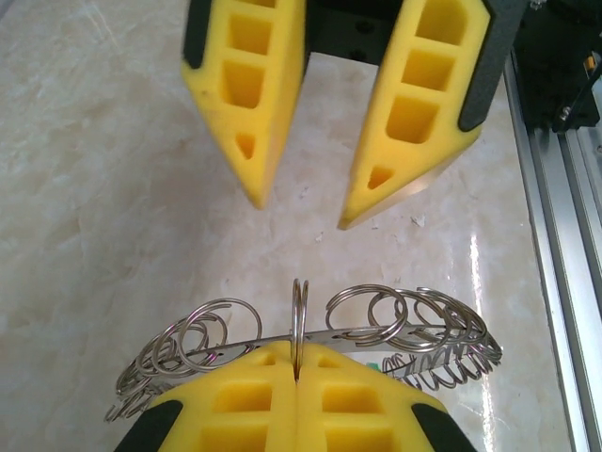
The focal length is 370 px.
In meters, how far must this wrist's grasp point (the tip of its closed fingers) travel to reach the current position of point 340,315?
0.23

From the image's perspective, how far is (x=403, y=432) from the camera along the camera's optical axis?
5.7 cm

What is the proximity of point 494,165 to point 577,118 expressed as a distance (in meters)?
0.10

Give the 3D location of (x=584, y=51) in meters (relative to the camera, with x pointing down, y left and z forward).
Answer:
(-0.182, -0.298, 0.376)

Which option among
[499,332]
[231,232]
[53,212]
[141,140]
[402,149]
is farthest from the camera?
[141,140]

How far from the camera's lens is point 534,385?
11.09 inches

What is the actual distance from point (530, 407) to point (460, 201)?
0.18 meters

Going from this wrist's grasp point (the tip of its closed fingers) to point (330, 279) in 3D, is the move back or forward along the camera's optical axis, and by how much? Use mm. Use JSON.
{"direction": "forward", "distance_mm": 238}

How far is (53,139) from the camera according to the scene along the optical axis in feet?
1.42

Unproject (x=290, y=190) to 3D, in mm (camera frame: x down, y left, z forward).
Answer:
(-39, 5, 377)

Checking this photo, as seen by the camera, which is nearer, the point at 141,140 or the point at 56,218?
the point at 56,218

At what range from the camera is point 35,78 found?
485 mm

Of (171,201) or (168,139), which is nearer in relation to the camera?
(171,201)

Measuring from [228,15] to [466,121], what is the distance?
6.2 centimetres

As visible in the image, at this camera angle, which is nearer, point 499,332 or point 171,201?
point 499,332

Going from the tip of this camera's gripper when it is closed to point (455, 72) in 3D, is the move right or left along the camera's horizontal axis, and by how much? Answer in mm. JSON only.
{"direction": "right", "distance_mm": 37}

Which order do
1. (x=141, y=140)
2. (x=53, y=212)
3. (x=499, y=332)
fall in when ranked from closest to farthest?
1. (x=499, y=332)
2. (x=53, y=212)
3. (x=141, y=140)

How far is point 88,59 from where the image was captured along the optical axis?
0.49m

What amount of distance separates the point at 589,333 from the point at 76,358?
0.43m

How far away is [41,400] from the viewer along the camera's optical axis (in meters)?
0.30

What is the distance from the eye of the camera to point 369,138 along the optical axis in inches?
3.49

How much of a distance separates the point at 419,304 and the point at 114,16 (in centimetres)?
56.8

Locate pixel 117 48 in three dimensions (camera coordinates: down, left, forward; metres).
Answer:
(-0.246, 0.242, 0.499)

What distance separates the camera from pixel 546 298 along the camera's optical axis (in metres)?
0.31

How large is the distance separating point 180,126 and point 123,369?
0.26m

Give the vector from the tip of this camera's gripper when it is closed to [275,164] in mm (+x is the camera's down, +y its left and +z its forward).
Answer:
(-53, 7, 15)

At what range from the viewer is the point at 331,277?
333 mm
